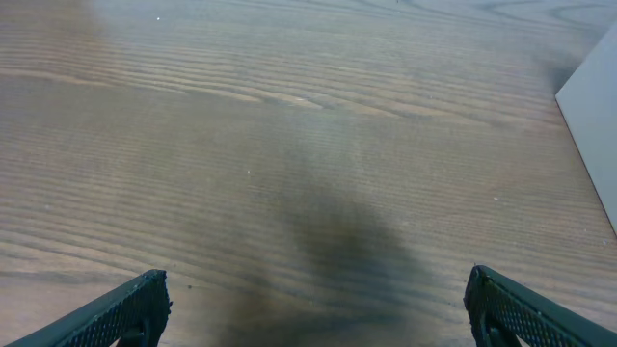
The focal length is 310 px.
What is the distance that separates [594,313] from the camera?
7.65 inches

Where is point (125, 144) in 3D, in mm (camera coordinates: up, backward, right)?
(26, -271, -162)

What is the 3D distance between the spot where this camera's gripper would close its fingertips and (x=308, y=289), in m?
0.113

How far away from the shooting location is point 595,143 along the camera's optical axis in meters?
0.253

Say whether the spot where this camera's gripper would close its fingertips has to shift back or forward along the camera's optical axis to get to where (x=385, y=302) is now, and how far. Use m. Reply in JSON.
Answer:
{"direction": "forward", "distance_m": 0.101}

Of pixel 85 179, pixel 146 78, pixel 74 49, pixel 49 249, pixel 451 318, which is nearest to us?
pixel 451 318

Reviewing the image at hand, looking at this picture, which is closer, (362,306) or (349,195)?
(362,306)

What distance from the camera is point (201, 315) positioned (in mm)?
190

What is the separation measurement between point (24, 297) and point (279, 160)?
0.190m

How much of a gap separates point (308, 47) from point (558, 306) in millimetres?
352

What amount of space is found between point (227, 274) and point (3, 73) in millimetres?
343

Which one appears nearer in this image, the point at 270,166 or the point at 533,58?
the point at 270,166

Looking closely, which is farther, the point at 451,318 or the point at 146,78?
the point at 146,78

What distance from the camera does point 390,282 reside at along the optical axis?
0.204 metres

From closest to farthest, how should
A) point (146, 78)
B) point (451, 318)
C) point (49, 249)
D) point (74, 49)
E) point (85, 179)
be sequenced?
point (451, 318), point (49, 249), point (85, 179), point (146, 78), point (74, 49)

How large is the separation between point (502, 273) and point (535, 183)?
0.303 ft

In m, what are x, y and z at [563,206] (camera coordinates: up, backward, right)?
(-0.026, -0.241, 0.197)

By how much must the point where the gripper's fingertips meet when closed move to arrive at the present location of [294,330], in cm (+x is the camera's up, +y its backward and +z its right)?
(-6.0, -9.1, -0.9)

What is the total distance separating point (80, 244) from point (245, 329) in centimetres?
13.2

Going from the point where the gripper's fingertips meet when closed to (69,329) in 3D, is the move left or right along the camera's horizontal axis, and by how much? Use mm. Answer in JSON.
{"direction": "left", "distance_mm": 46}

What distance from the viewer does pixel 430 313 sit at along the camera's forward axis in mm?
193

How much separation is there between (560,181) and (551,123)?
0.239ft

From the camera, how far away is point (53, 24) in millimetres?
390

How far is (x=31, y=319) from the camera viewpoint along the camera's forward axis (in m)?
0.187

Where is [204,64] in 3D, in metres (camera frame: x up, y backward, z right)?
(0.121, -0.343, -0.117)

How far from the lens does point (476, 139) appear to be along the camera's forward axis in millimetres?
283

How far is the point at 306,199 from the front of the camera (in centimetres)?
24.1
